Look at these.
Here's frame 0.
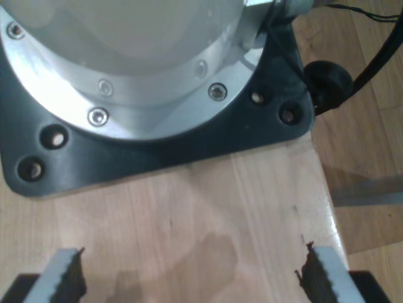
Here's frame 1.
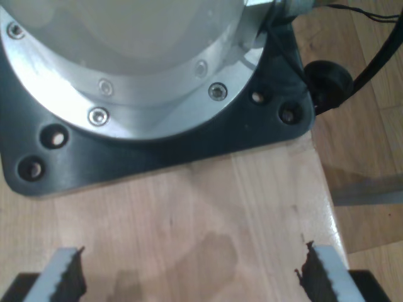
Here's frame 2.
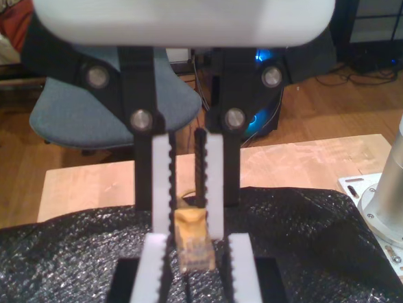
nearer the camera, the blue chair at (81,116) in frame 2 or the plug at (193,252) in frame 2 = plug
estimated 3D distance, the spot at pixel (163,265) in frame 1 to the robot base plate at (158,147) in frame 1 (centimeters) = 5.8
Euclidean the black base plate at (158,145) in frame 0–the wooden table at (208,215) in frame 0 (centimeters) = 4.5
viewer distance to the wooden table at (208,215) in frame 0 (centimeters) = 18.6
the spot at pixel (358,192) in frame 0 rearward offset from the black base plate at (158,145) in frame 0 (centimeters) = 84.5
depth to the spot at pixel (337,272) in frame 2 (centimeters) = 46.4
